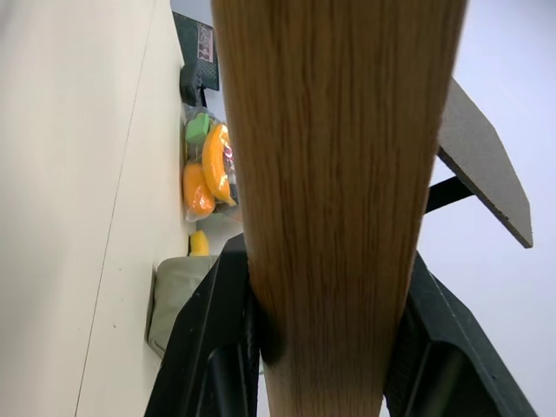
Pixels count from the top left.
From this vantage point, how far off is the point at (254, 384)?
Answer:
The camera is 6.6 cm from the point at (254, 384).
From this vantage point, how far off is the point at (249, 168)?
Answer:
The camera is 5.5 cm from the point at (249, 168).
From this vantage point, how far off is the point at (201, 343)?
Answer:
The camera is 5.7 cm from the point at (201, 343).
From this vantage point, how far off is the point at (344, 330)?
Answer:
The camera is 6.5 cm from the point at (344, 330).
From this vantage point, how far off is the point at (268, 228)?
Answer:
The camera is 5.7 cm from the point at (268, 228).
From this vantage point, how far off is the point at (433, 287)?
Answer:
The camera is 6.7 cm from the point at (433, 287).
